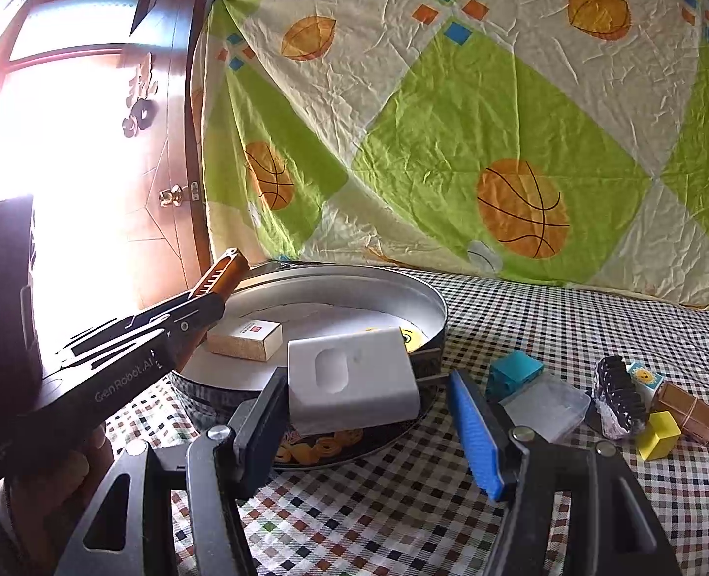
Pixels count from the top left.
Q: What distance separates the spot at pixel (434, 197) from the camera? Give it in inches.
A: 18.7 inches
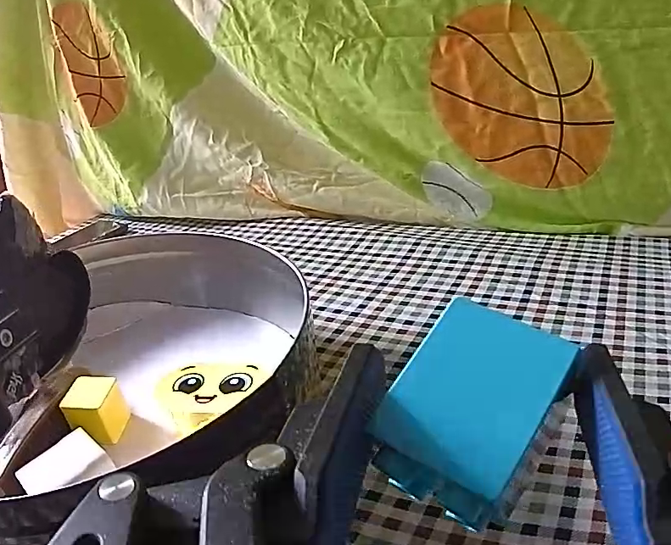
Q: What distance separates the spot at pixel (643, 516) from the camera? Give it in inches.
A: 2.4 inches
